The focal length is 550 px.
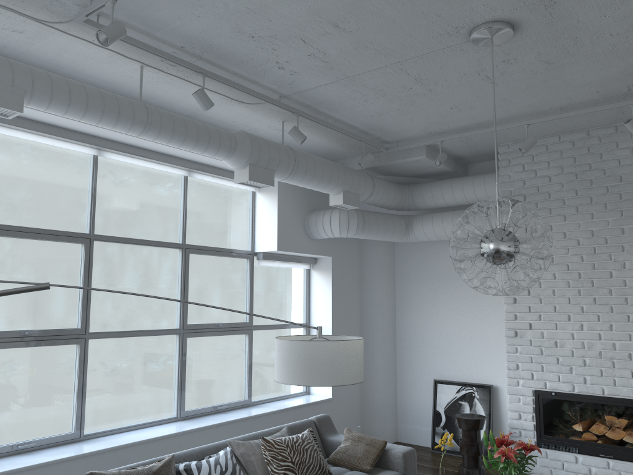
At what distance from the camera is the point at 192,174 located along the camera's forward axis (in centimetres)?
515

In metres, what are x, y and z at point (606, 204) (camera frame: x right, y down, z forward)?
(2.57, -0.29, 4.86)

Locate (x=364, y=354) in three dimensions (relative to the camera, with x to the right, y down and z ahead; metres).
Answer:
(0.58, 1.40, 6.59)

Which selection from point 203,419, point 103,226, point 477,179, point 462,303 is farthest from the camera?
point 103,226

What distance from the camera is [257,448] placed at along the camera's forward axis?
3.77 m

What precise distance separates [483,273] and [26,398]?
18.8m

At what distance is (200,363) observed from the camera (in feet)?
79.6

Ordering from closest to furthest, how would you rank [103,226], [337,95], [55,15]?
1. [55,15]
2. [337,95]
3. [103,226]

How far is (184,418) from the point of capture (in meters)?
4.91

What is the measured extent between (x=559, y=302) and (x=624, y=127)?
1644 mm

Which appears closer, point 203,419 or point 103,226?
point 203,419

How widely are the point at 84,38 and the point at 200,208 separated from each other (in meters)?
22.7

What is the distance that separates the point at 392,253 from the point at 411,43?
3685 millimetres

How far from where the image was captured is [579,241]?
497cm

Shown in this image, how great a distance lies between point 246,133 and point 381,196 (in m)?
2.00

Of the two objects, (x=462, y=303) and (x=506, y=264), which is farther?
(x=462, y=303)

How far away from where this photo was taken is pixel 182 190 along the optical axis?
18.7m

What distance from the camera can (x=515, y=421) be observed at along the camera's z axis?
5147 mm

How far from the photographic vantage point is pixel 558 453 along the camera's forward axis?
490 cm

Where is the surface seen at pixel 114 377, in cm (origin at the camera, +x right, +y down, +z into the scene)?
(-773, 536, 2100)

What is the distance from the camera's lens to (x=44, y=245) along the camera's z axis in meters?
19.6

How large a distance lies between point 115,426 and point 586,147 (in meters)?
19.8

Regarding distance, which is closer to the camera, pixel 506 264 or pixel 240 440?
pixel 506 264
